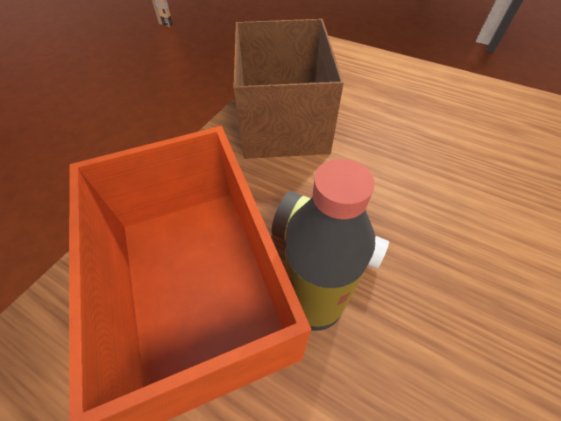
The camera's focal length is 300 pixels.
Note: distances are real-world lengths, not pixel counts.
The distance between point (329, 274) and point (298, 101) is 0.230 meters.
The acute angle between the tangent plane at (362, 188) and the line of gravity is 90 degrees.
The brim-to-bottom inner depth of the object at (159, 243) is 0.096 meters.
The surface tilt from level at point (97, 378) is 90 degrees.
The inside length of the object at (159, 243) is 0.189 meters.
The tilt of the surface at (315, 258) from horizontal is 66 degrees.
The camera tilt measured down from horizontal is 55 degrees.
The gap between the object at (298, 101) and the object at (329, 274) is 0.169 meters.
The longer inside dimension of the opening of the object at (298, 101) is 0.149 meters.
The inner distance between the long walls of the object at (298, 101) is 0.114 meters.
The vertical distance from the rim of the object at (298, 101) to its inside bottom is 0.103 meters.
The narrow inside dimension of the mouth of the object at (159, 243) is 0.122 meters.
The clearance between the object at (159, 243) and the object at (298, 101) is 0.059 meters.
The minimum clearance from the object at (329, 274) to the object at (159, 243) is 0.004 meters.
